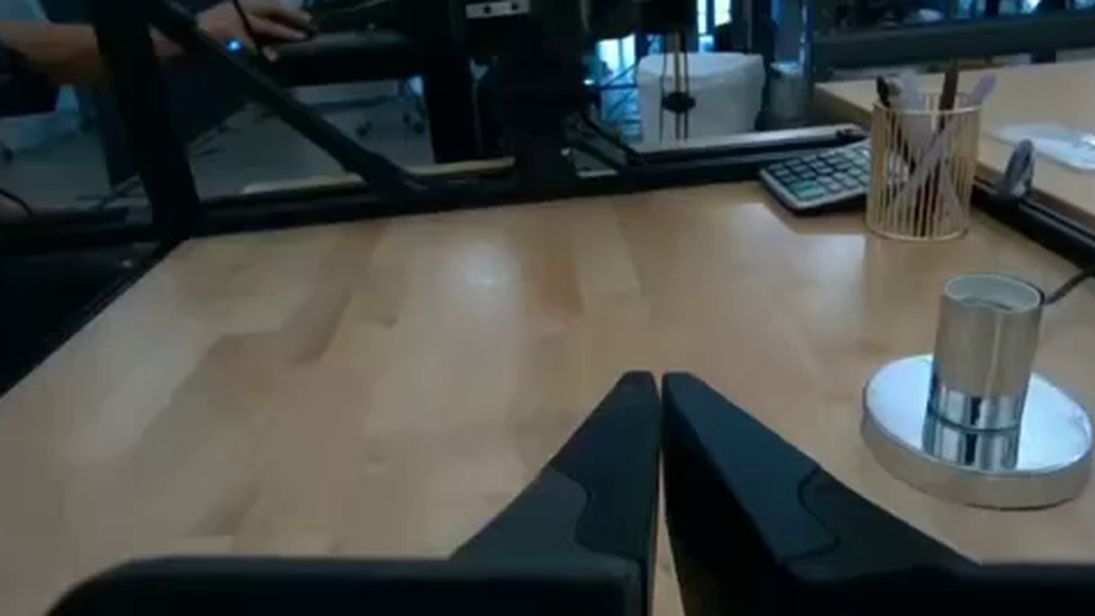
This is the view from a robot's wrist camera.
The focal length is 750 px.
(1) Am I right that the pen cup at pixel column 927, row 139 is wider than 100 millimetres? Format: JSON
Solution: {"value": false}
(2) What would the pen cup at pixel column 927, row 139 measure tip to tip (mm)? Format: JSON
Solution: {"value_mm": 118}
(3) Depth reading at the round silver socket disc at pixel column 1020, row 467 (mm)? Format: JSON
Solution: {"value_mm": 318}
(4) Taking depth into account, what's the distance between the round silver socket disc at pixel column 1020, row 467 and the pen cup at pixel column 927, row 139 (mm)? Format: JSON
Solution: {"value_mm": 307}
